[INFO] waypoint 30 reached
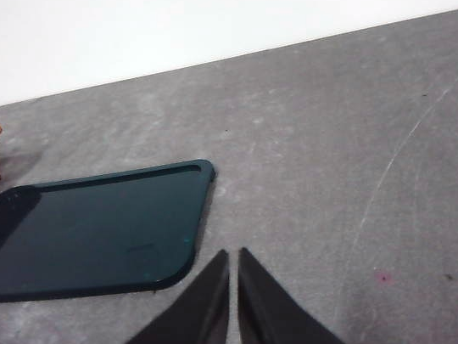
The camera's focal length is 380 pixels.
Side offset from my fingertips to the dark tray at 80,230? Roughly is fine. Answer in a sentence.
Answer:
Taken left-right from the claw, the dark tray at 80,230 is located 14 cm left.
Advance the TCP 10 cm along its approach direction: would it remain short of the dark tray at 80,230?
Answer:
yes
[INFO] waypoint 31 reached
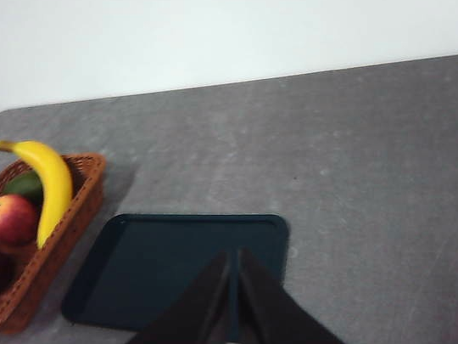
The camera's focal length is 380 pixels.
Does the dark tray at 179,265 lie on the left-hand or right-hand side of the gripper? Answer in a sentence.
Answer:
Compared with the jaws, the dark tray at 179,265 is off to the left.
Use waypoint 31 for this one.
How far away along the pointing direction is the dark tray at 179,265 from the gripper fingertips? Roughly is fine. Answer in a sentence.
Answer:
The fingertips would draw even with the dark tray at 179,265 after a forward move of 30 cm.
